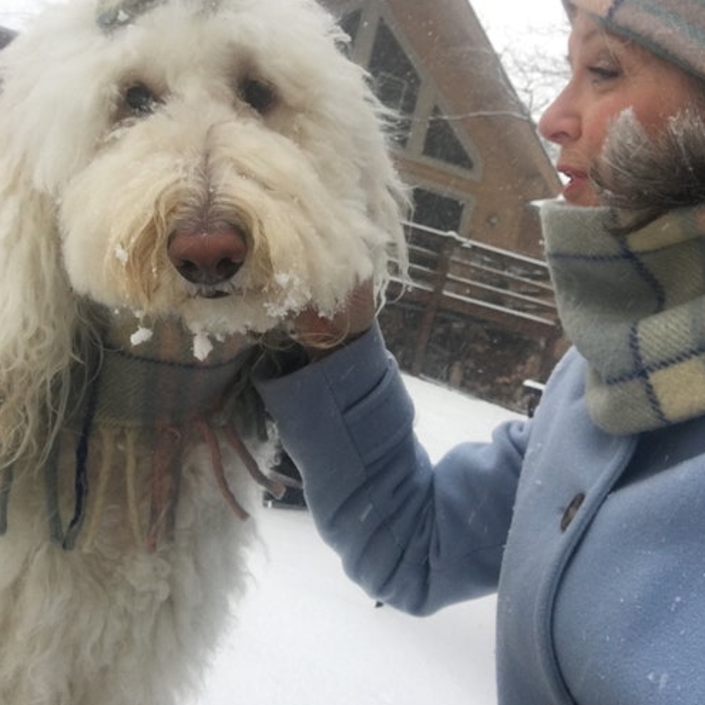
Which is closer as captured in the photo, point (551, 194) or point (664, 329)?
point (664, 329)

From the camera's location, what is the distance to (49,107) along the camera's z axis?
1.29 meters

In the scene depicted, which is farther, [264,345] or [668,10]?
[264,345]

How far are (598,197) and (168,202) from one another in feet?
1.81

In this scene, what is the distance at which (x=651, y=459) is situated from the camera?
110 cm

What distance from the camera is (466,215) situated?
1256cm

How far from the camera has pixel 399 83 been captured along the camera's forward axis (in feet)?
40.0

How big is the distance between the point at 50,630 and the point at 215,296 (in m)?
0.66

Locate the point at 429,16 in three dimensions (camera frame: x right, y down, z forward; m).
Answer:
(1.09, -4.77, 12.04)

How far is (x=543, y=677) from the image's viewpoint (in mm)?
1131

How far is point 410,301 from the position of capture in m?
8.67

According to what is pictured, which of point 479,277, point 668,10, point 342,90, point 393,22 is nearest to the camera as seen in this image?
point 668,10

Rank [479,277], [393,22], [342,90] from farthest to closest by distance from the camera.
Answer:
[393,22] > [479,277] > [342,90]

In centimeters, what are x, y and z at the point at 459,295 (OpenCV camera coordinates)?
(112, -60, 897)

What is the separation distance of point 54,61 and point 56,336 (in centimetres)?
43

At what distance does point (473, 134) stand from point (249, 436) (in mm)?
11620

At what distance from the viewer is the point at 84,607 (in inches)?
55.6

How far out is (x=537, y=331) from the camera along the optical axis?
895 centimetres

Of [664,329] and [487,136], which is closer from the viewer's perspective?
[664,329]

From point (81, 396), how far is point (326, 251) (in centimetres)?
49

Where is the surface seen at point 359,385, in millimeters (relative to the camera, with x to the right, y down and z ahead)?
(12, 56, 1462)

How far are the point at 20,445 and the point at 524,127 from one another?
11.9 metres

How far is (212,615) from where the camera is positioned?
1.61 meters
